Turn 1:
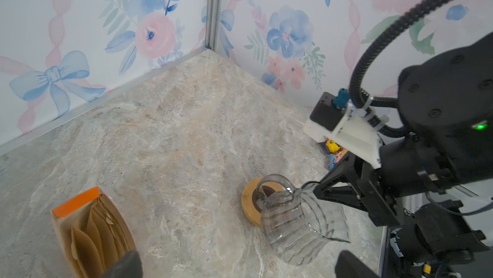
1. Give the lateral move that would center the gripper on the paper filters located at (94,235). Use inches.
7.3 in to the left.
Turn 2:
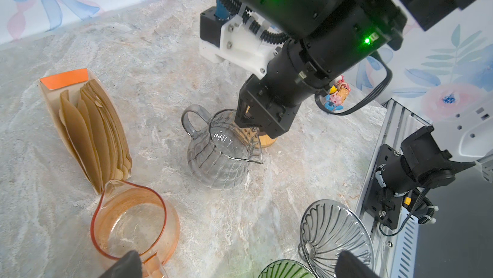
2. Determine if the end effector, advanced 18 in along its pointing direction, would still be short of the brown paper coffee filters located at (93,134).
No.
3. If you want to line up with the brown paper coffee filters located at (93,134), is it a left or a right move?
Left.
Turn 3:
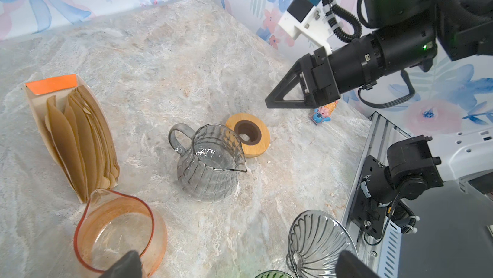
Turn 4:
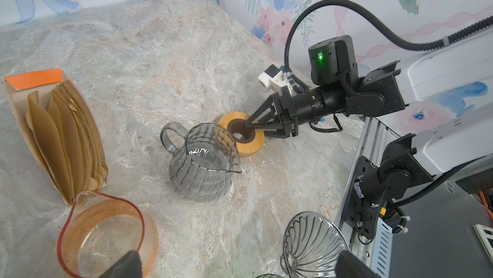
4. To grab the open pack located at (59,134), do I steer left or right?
Left.
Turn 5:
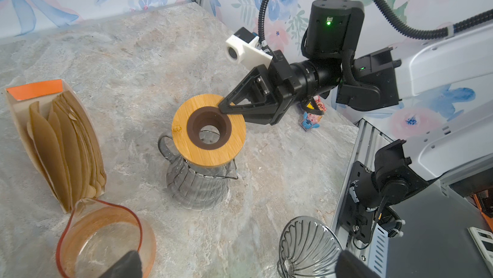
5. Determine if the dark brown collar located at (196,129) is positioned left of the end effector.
Yes.
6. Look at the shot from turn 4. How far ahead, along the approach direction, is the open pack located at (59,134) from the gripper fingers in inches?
6.5 in.
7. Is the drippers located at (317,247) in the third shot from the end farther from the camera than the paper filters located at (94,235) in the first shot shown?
Yes.
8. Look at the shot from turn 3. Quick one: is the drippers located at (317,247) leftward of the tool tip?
No.
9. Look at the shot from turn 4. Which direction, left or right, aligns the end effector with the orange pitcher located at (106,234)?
Left.
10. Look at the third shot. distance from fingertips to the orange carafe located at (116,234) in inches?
10.8 in.
